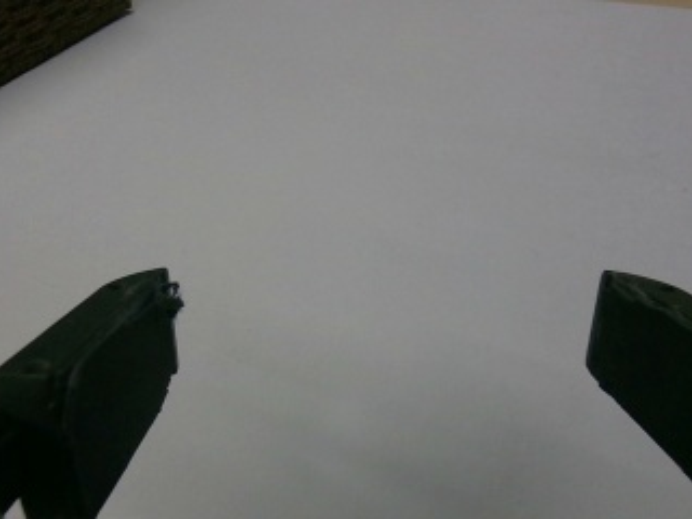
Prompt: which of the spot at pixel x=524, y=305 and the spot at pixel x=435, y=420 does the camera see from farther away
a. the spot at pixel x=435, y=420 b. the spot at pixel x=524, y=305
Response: b. the spot at pixel x=524, y=305

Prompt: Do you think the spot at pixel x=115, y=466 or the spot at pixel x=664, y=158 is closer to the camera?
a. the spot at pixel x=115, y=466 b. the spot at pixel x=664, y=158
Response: a. the spot at pixel x=115, y=466

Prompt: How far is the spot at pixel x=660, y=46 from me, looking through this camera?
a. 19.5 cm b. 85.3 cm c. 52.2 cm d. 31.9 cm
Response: d. 31.9 cm

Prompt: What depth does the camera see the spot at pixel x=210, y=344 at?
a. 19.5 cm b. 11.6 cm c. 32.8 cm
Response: a. 19.5 cm

